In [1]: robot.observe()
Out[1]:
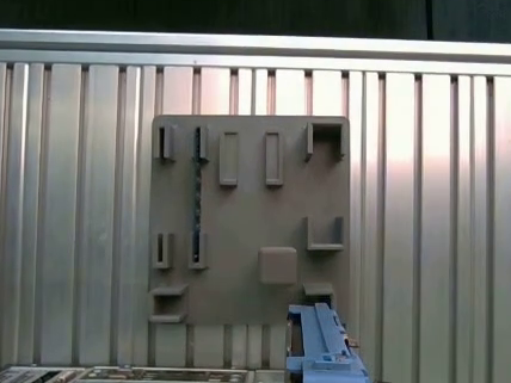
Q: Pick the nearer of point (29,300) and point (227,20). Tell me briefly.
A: Point (29,300), it seems.
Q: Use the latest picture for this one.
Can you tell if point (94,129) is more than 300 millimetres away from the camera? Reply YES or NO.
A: YES.
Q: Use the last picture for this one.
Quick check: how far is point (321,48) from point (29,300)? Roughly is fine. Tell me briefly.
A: approx 406 millimetres
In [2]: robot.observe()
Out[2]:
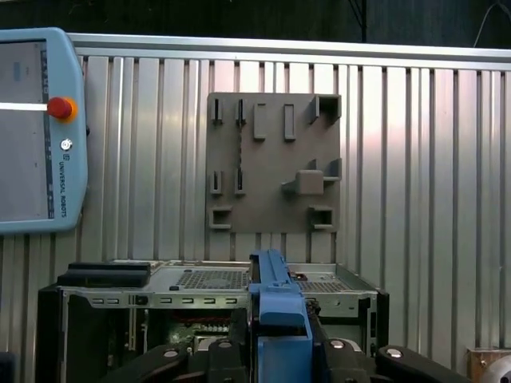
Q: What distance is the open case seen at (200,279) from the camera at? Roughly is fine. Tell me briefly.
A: Roughly 371 millimetres from the viewpoint.
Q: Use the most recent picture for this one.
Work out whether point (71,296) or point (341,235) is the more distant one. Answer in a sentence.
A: Point (341,235) is the farther one.
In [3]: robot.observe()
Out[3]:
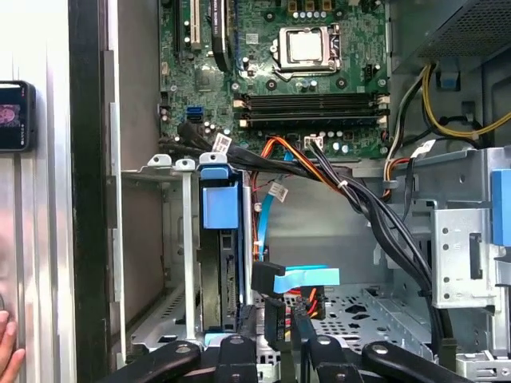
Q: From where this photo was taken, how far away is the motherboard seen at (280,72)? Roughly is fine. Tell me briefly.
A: 338 millimetres or so.
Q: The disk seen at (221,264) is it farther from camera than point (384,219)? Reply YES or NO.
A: NO.
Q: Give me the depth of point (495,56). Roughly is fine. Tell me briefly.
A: About 307 millimetres from the camera.
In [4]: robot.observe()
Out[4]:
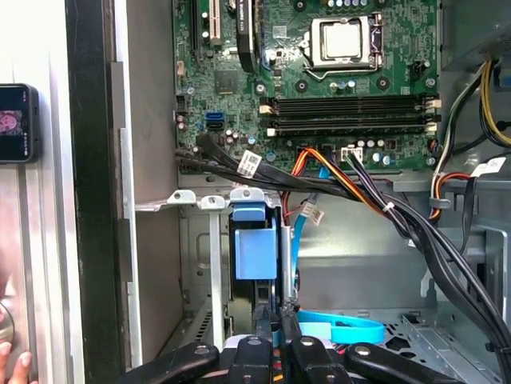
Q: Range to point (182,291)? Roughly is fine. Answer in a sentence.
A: It's roughly 322 millimetres from the lens.
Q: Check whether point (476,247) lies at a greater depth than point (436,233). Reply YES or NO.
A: YES.
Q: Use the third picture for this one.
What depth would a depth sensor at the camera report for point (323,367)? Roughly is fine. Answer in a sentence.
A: The camera is 92 millimetres from point (323,367).
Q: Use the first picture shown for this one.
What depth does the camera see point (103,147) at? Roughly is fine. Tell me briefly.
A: Around 514 millimetres.
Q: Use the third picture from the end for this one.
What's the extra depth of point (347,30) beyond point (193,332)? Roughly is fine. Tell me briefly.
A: 869 millimetres.
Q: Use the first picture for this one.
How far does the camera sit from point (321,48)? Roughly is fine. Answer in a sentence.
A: The camera is 511 millimetres from point (321,48).
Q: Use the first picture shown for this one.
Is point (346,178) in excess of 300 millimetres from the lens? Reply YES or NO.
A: YES.
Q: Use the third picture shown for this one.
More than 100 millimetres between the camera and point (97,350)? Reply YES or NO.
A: YES.
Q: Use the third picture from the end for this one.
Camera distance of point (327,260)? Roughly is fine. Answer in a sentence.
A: It's roughly 496 millimetres from the lens.
